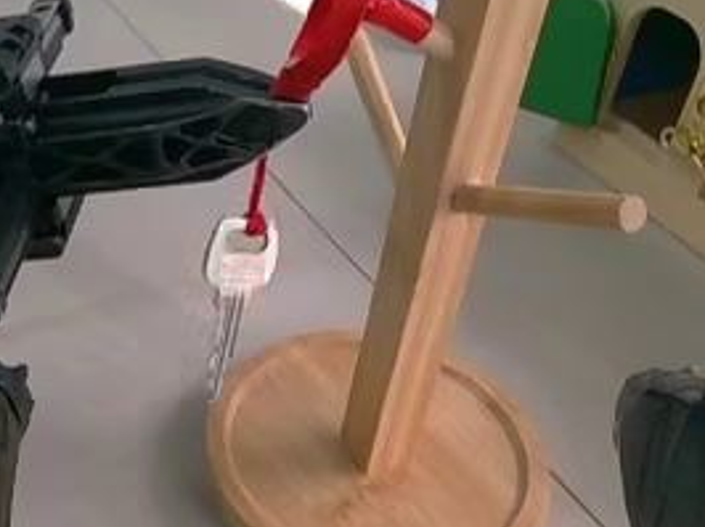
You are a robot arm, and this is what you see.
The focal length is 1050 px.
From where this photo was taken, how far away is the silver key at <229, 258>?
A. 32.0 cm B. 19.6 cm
A
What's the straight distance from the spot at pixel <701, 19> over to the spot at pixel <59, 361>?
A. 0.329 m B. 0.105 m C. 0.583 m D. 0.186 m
A
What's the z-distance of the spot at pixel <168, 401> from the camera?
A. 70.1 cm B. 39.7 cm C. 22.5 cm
B
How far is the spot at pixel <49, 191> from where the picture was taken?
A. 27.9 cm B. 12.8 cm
A
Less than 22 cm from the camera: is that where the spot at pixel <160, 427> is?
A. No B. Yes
A
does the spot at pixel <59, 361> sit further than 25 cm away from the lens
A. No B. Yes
B
